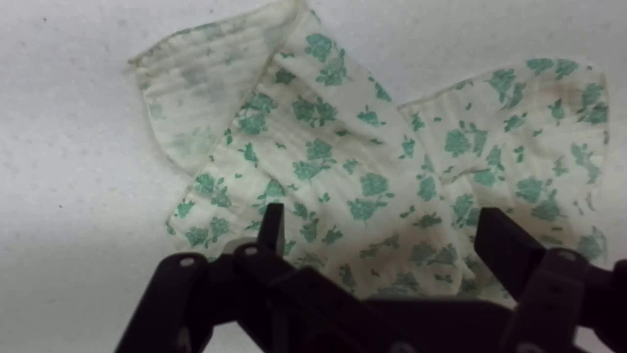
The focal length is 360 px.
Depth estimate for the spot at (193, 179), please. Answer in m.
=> I'd estimate 0.210m.
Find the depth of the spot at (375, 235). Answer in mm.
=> Approximately 189mm.
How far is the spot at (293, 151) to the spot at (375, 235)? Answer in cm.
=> Around 6.3cm, point to point.
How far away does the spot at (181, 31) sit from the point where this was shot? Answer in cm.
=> Somewhere near 18.8cm.
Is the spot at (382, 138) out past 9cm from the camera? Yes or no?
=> Yes.
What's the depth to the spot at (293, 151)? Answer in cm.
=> I'd say 19.9cm.
